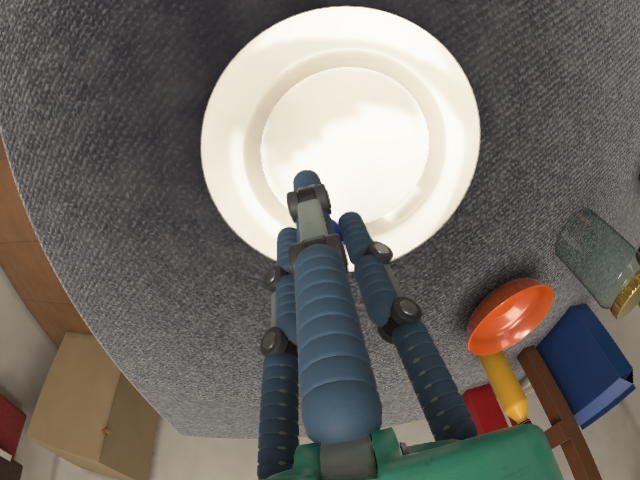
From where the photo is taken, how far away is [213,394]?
0.511m

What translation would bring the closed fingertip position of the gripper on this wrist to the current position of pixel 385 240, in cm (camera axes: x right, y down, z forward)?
(7.1, 0.9, 13.6)

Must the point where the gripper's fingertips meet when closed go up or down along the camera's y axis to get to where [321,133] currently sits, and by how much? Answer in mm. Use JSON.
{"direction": "up", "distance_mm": 84}

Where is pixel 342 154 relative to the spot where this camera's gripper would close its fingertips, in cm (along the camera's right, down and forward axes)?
(2.2, -6.8, 8.7)

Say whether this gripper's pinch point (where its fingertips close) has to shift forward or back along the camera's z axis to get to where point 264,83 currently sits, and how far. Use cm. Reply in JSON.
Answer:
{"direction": "forward", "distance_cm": 3.3}

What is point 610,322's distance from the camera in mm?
1865

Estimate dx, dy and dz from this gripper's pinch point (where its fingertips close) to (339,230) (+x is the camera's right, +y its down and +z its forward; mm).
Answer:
(13, 3, 0)

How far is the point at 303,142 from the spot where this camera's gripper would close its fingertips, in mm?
109

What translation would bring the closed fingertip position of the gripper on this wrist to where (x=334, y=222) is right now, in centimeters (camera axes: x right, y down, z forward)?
(1.0, -0.2, 0.4)

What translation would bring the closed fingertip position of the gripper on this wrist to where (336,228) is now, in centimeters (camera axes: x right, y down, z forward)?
(1.1, 0.2, 0.0)

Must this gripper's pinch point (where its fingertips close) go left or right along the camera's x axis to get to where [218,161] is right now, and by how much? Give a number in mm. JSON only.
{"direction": "left", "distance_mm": 85}

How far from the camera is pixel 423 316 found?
42.7 centimetres

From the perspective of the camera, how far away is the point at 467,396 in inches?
25.64

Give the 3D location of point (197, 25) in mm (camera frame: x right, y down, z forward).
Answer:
(-98, -172, 184)

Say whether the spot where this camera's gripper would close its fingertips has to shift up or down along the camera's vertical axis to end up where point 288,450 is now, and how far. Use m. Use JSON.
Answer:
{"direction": "down", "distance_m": 0.085}

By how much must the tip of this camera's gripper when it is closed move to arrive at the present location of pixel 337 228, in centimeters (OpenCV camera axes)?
(1.2, 0.2, 0.0)

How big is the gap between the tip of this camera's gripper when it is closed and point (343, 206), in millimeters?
124
